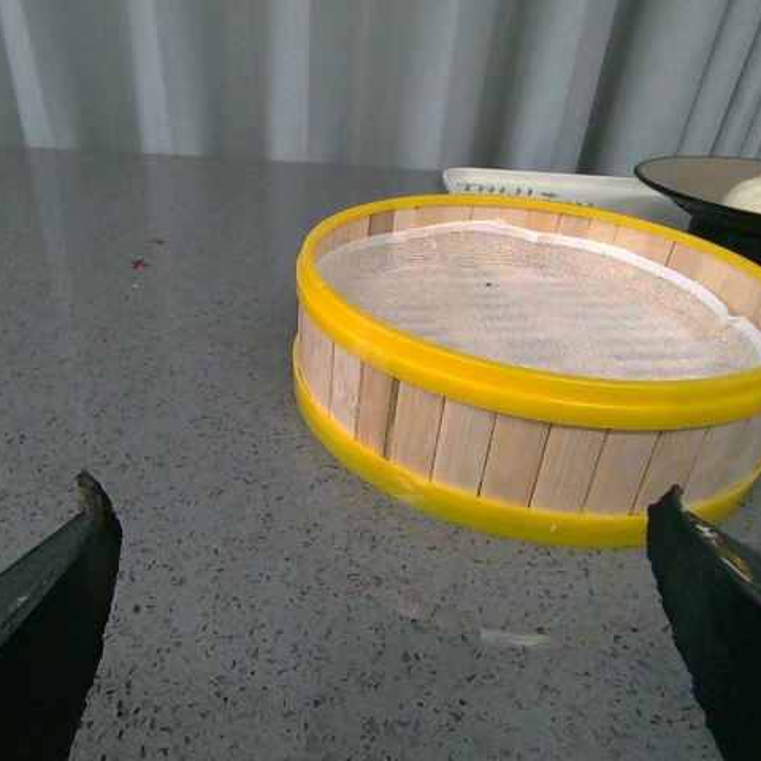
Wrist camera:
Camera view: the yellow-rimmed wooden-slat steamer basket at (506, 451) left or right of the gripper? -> right
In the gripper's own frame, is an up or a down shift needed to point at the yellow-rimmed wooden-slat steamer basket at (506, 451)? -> down
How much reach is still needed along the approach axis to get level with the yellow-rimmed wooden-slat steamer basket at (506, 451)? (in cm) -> 9.3 centimeters
